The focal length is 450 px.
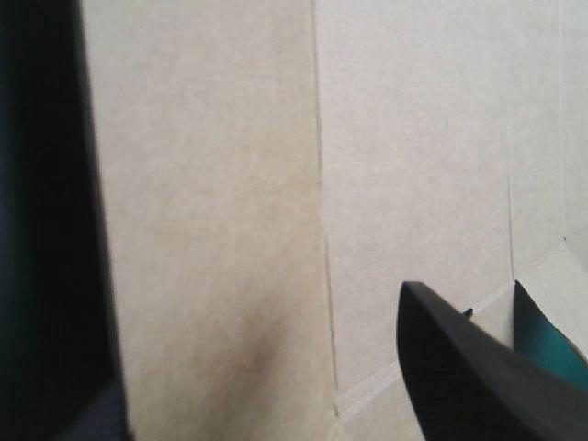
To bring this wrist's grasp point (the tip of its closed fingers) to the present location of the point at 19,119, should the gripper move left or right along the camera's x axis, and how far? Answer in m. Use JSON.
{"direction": "left", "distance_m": 0.059}

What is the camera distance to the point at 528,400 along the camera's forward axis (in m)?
0.067

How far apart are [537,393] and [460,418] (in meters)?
0.015

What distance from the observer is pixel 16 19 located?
9.7 centimetres

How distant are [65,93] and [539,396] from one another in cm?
10.9

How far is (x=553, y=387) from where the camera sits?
0.071 metres

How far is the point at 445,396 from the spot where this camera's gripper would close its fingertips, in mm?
44

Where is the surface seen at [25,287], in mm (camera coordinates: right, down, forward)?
(-59, 20, 102)

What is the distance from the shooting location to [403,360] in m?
0.111

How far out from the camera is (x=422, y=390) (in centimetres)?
9.9

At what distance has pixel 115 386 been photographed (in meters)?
0.075

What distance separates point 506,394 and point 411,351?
0.037 meters

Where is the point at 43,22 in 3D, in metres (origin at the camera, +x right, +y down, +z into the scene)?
(-0.054, -0.038, 0.100)

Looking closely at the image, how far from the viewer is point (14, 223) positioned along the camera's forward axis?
0.100 m

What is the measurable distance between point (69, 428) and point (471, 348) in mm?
67

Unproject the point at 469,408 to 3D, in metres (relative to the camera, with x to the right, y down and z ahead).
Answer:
(0.030, 0.035, 0.076)

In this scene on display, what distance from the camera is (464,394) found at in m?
0.078

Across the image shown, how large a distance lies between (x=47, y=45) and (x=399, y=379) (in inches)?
7.26

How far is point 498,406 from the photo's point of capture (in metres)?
0.066

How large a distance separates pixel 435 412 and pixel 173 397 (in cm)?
5.6
